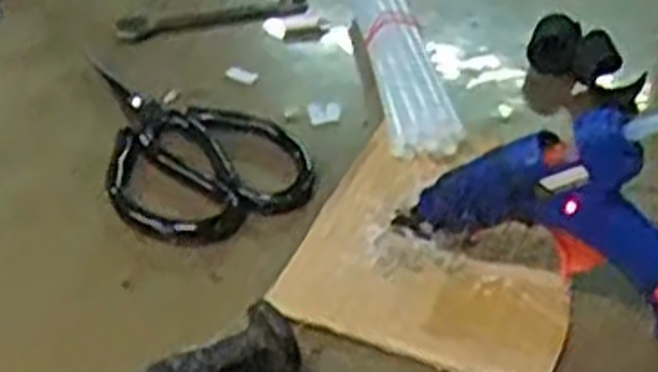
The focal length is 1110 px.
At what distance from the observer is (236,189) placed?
56.6 centimetres

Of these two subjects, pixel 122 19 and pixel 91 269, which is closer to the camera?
pixel 91 269

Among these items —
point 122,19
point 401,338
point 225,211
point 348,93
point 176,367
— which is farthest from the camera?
point 122,19

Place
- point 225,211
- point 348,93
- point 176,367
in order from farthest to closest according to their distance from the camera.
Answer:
point 348,93
point 225,211
point 176,367

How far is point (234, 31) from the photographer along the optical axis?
71.2 cm

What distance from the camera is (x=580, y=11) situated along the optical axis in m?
0.843

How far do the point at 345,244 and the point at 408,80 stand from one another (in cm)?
12.1

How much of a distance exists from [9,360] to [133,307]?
6.0 cm

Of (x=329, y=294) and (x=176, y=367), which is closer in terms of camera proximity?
(x=176, y=367)

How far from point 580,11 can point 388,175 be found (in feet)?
1.099

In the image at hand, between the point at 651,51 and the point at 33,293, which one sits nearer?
the point at 33,293

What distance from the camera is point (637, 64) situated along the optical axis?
787mm

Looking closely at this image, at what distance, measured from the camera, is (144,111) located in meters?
0.619

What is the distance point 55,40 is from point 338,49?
18.5 cm

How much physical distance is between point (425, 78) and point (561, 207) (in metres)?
0.161

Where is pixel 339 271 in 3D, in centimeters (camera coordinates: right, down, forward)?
(0.5, 4.0, 51.8)

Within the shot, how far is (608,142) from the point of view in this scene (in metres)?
0.456

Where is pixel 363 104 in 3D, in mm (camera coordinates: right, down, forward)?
(19, -46, 630)

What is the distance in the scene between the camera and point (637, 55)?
79.2cm

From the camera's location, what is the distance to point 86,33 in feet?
2.374

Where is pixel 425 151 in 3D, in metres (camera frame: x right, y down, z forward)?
(0.050, -0.018, 0.575)

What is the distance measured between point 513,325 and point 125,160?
0.740ft

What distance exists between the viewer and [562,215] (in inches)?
18.76
